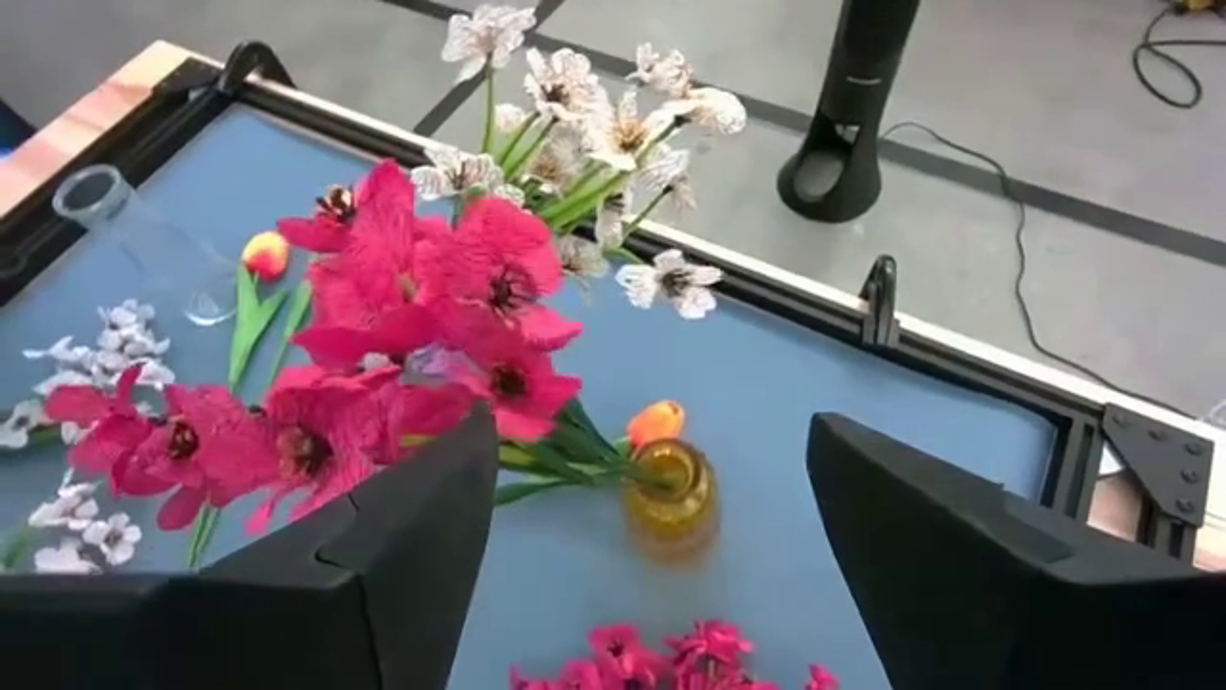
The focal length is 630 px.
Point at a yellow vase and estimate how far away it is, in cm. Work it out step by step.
Location: (671, 510)
Edge pixels: (623, 501), (717, 501)
Size in pixels = 717 - 623 = 94 px
Physical size ≈ 5.3 cm
Depth = focal length · physical size / size in pixels = 630 · 5.3 / 94 = 35.5 cm
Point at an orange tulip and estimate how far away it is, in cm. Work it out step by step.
Location: (658, 422)
Edge pixels: (628, 428), (684, 416)
Size in pixels = √((684 - 628)² + (428 - 416)²) = 57 px
Physical size ≈ 3.9 cm
Depth = focal length · physical size / size in pixels = 630 · 3.9 / 57 = 43.1 cm
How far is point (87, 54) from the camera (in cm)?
230.0
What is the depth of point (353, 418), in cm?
16.4
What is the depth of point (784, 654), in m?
0.373
